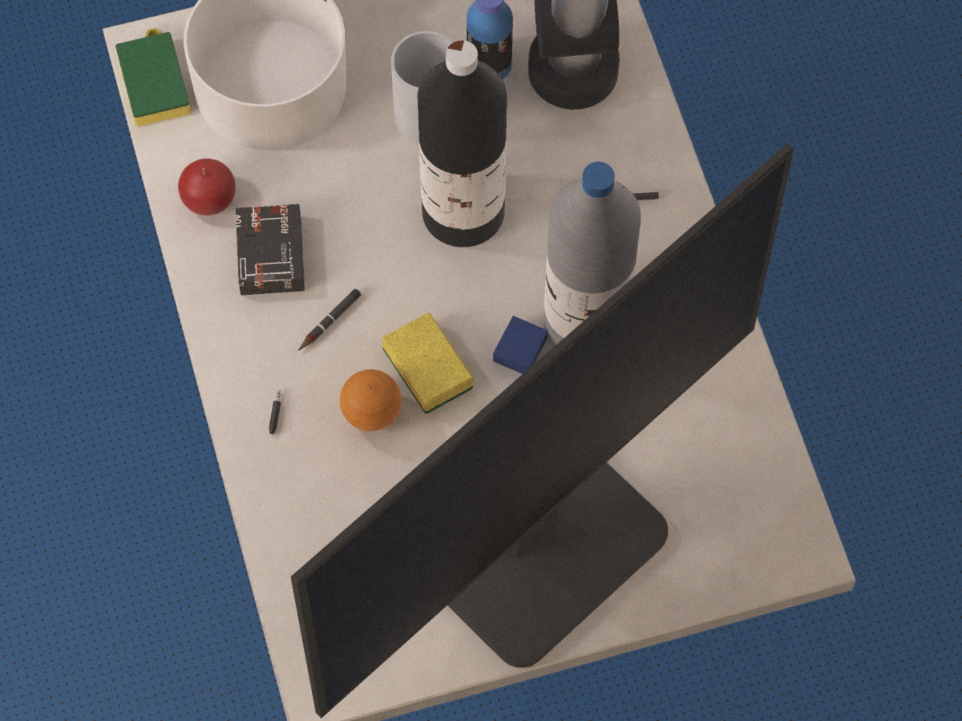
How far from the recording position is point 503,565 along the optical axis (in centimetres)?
255.4

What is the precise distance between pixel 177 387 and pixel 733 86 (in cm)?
88.8

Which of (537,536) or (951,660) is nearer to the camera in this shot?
(537,536)

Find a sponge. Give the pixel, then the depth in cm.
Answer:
[153, 78], 277.7 cm

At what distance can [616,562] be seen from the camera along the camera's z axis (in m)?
2.556

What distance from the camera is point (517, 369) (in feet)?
8.697

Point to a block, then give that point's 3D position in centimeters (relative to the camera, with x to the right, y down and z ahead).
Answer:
(519, 345), at (4.0, -1.5, 264.7)

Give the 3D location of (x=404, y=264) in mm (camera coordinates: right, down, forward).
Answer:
(-80, -101, 2709)

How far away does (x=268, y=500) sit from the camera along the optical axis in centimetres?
259.4

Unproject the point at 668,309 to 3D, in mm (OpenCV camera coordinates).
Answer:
(168, -46, 2313)

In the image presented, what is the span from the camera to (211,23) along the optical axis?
2.785 metres

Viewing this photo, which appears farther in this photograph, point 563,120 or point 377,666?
point 563,120

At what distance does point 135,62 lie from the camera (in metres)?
2.786

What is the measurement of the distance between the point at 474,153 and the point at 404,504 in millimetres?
518

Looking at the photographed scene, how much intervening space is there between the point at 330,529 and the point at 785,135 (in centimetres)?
125.4

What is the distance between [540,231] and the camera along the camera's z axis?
272.6 cm

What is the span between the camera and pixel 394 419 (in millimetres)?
2607

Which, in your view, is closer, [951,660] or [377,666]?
[377,666]

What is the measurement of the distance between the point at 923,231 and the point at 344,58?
3.600ft
